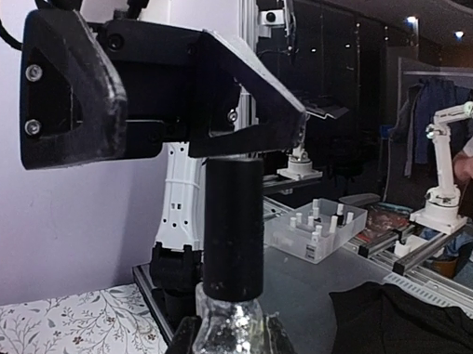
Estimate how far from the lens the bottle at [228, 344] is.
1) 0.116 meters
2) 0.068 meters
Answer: 2
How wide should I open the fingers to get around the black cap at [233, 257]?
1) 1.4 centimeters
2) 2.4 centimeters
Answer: 1
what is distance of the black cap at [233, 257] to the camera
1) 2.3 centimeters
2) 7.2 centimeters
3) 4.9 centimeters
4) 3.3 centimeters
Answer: 2
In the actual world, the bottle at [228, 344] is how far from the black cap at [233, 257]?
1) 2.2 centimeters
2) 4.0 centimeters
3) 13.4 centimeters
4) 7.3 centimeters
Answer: 1
